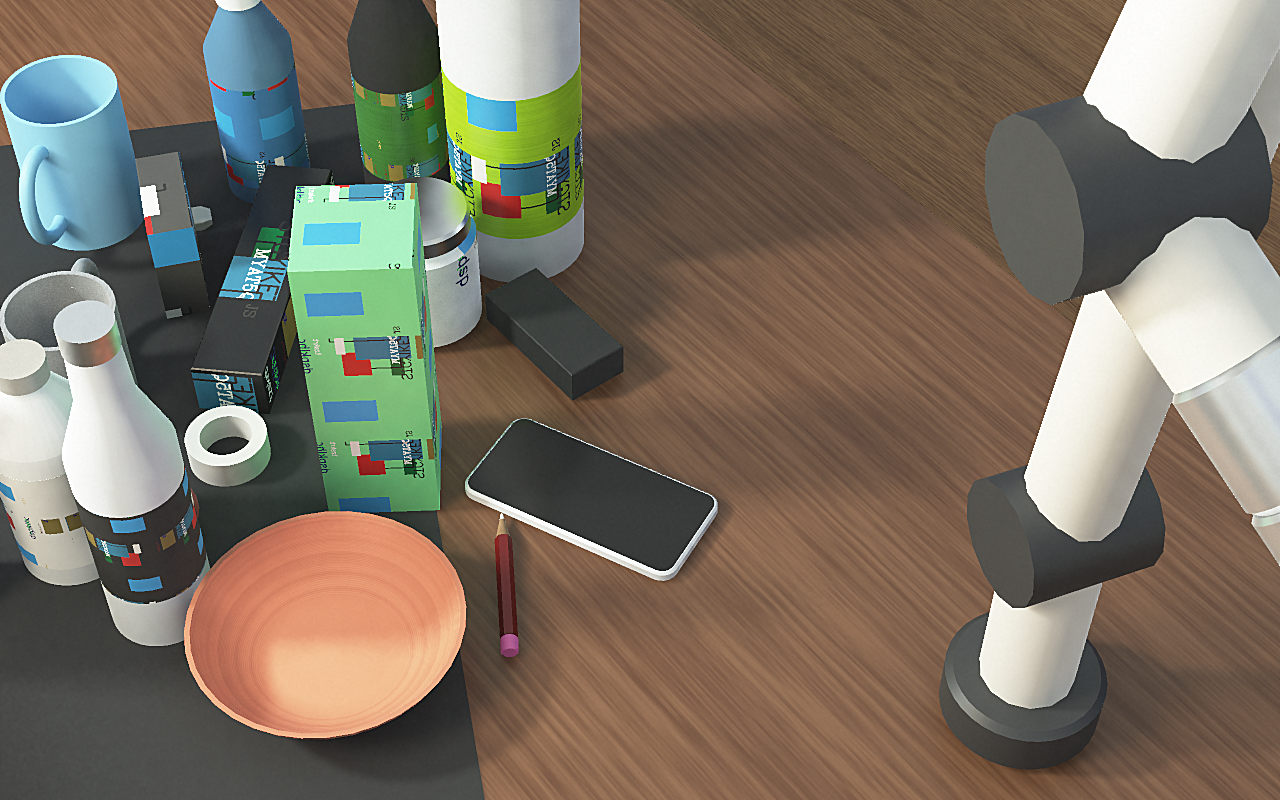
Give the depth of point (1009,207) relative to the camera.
Estimated at 693 millimeters.

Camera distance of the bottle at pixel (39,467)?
Around 1078 millimeters.

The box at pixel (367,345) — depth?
About 1086 millimeters from the camera.

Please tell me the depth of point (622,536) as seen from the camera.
The depth is 1171 millimeters.

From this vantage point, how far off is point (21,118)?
Estimated at 1324 millimeters.

